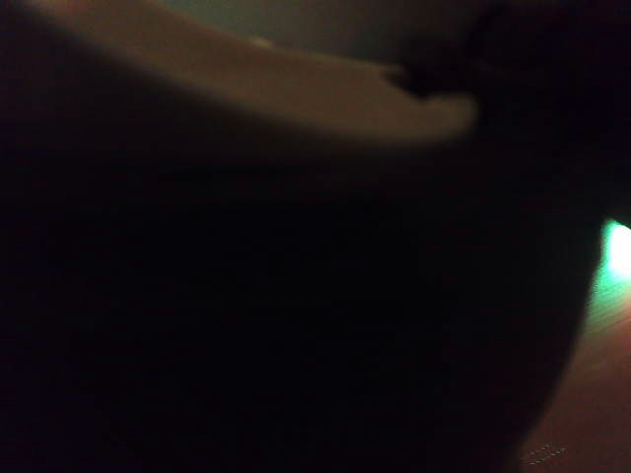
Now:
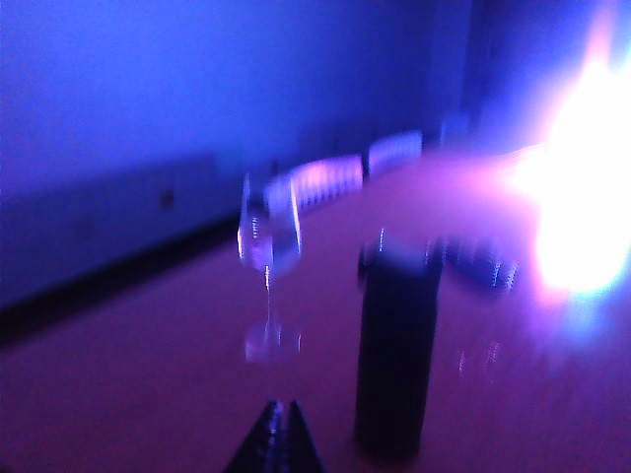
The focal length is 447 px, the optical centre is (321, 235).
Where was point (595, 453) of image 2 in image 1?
out of view
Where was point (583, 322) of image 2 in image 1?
out of view
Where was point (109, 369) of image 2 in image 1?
out of view
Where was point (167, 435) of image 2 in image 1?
out of view
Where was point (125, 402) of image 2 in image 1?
out of view
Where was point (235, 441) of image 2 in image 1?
out of view
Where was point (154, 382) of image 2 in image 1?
out of view
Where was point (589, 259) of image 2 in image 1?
out of view
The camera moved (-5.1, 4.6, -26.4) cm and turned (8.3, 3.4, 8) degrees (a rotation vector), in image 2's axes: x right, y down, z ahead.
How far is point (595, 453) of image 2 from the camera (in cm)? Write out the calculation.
Match in image 1: out of view, so can't triangulate
Estimated depth ≈ 40.7 cm
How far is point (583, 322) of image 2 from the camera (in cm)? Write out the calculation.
Match in image 1: out of view, so can't triangulate
Estimated depth ≈ 60.3 cm
